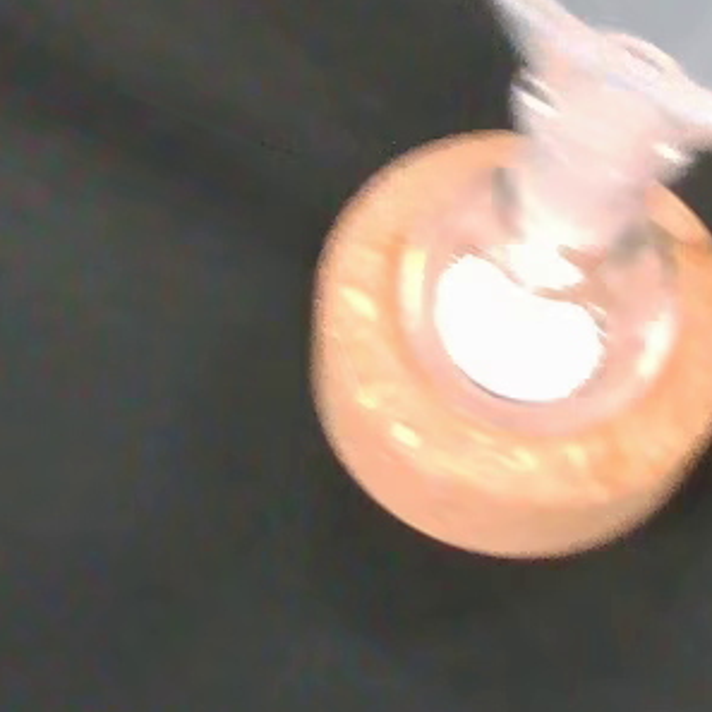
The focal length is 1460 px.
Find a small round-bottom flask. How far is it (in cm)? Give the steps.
Location: (528, 320)
Edges: (341, 461), (699, 220)
Size in the image = √((699 - 341)² + (461 - 220)²) = 432 px
Physical size ≈ 8.2 cm
Distance from the camera = focal length · physical size / size in the image = 1460 · 8.2 / 432 = 27.7 cm
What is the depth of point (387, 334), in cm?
26.0
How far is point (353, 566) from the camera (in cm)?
27.3
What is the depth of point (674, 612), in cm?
28.3
